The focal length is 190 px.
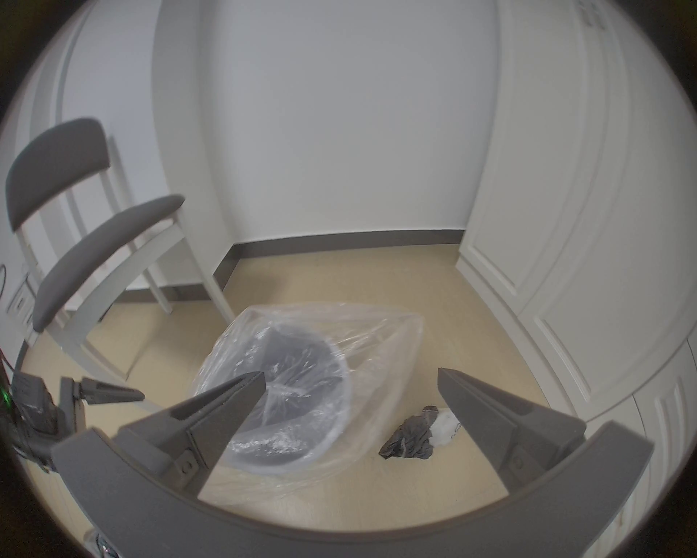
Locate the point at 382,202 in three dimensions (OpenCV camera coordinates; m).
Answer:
(0.156, -0.352, 0.812)

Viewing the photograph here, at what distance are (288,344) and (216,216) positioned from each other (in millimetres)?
693

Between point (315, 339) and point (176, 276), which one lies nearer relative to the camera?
point (315, 339)

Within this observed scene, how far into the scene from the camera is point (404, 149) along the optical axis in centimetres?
66.3

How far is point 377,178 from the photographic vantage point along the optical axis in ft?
2.42

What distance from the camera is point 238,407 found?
0.06 metres

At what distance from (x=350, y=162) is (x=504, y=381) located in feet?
3.07

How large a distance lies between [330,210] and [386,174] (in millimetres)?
287

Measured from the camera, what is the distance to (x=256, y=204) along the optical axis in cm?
73.3

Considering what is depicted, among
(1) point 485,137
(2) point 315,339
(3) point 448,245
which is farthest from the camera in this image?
(3) point 448,245

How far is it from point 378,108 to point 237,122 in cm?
53.4

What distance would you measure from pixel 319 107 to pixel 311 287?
685 millimetres

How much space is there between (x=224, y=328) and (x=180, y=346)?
18.4 cm

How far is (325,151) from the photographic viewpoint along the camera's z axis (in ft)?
2.10

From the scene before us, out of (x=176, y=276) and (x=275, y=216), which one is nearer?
(x=176, y=276)

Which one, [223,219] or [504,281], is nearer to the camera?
[504,281]

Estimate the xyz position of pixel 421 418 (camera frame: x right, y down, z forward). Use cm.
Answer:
(14.8, 28.1, 31.3)

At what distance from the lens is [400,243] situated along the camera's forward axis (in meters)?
0.96

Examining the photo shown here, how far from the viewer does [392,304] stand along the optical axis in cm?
66.7

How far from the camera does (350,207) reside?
80.8 cm

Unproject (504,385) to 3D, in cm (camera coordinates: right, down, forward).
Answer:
(45.3, 30.9, 40.3)

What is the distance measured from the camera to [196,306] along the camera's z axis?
0.64 metres

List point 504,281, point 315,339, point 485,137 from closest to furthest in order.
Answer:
point 315,339 → point 504,281 → point 485,137
